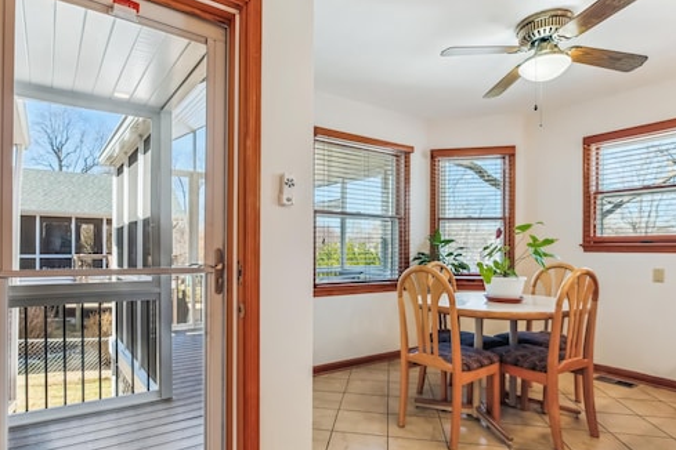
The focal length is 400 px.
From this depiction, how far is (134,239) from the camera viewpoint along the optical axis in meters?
1.54

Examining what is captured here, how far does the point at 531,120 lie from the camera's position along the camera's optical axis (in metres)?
4.39

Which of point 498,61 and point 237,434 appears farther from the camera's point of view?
point 498,61

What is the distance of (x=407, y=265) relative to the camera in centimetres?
433

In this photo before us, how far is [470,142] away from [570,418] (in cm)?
276

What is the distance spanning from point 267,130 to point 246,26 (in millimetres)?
398

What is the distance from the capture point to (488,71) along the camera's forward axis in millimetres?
3339

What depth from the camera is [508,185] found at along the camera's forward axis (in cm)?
438

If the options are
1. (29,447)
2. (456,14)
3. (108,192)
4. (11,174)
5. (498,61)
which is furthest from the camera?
(498,61)

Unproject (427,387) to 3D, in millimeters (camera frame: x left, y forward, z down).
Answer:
(-727, 3316, 1342)

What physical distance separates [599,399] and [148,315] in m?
3.27

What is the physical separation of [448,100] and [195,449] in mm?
3534

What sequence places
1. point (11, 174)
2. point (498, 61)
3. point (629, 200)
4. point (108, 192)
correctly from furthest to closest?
point (629, 200) > point (498, 61) > point (108, 192) > point (11, 174)

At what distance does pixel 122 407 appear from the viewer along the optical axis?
6.26 ft

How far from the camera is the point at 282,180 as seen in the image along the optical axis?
1.65 meters

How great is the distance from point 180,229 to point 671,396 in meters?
3.82

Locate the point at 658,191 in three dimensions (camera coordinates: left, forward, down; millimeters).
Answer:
(-2668, 3656, -268)

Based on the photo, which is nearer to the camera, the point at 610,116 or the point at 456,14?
the point at 456,14

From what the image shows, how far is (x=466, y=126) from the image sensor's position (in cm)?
449

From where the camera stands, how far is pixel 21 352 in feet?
5.24

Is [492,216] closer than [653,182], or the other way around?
[653,182]

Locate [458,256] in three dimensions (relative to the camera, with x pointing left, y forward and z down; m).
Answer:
(-1.23, 4.32, 0.34)

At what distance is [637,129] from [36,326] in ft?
15.0
